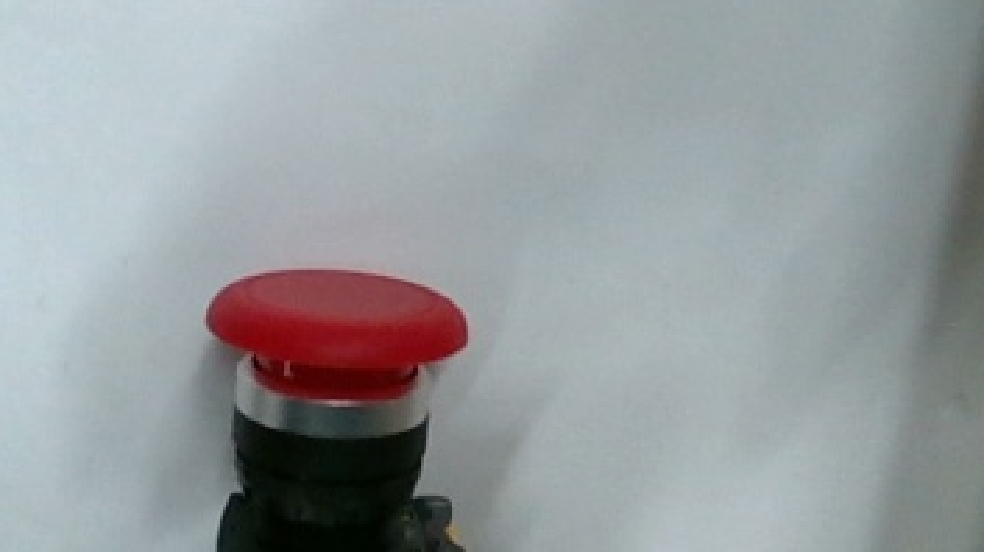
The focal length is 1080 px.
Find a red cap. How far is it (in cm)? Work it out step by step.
Position in the image: (324, 335)
Edges: (216, 334), (466, 334)
Size in pixels = 466 − 216 = 250 px
Real size ≈ 3.7 cm
Depth = focal length × real size ÷ size in pixels = 1080 × 3.7 ÷ 250 = 16.0 cm
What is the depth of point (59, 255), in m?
0.177
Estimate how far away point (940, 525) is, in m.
0.201
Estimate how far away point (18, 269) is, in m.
0.176
